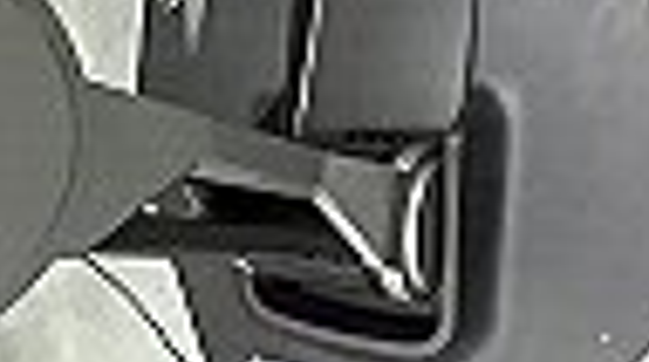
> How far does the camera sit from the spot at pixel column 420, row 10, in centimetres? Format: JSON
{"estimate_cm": 58.1}
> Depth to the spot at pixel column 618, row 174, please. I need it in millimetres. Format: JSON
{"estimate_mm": 451}
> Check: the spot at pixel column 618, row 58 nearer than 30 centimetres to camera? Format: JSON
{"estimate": false}
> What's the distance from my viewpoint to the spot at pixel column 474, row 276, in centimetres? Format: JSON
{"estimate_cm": 49.5}
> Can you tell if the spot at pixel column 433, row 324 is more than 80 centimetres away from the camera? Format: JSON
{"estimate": false}
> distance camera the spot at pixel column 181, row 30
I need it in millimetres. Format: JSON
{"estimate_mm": 707}
